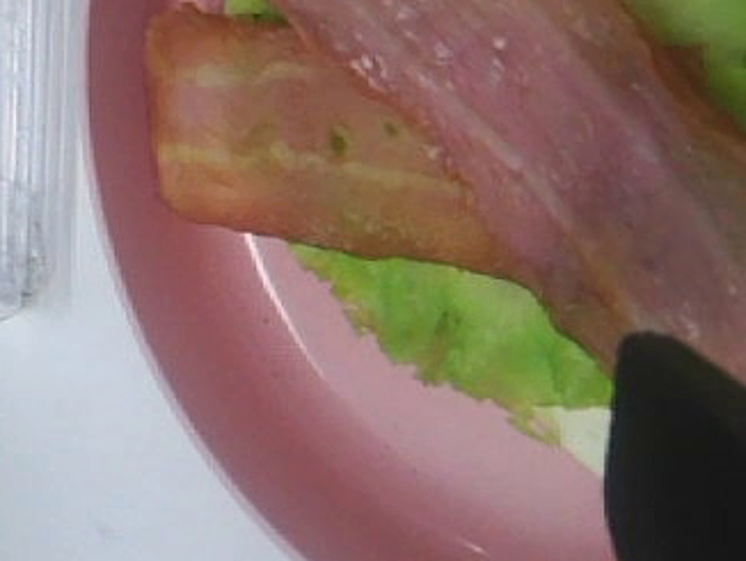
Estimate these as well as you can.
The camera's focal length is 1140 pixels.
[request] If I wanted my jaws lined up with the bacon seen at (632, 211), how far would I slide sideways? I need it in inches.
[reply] 2.3 right
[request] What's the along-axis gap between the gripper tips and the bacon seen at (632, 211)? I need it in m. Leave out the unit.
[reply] 0.059
